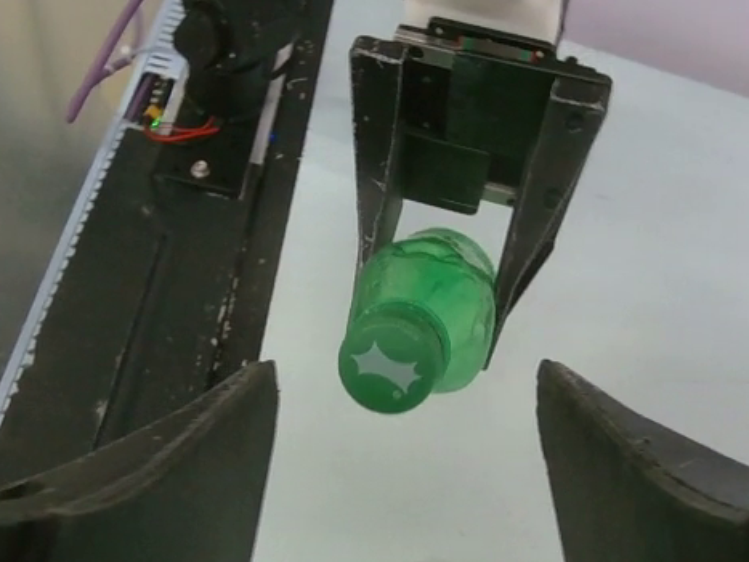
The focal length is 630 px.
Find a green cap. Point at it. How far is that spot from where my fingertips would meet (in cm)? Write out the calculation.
Where the fingertips would meet: at (404, 376), depth ≈ 14.9 cm
Green cap: at (390, 354), depth ≈ 18.2 cm
Forward = object depth - fingertip depth = 18.2 - 14.9 = 3.3 cm
Right of the fingertips ≈ -0.4 cm
Down from the fingertips ≈ -0.3 cm
Straight-line distance = √(forward² + right² + down²) = √(3.3² + (-0.4)² + (-0.3)²) = 3.3 cm
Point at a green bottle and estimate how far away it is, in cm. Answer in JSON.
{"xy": [422, 318], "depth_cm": 19.2}
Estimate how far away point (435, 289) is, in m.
0.215
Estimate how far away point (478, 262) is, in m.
0.248
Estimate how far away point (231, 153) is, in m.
0.543
